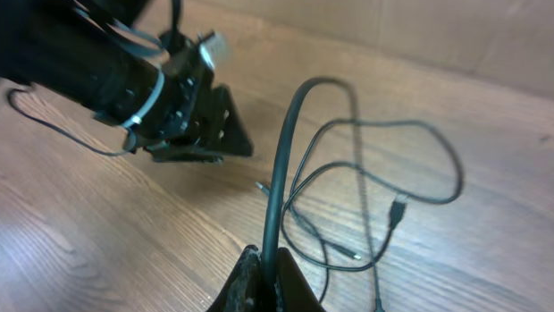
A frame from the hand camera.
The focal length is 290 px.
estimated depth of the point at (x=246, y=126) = 48.4 cm.
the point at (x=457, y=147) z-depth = 38.6 cm.
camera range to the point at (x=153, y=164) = 49.8 cm.
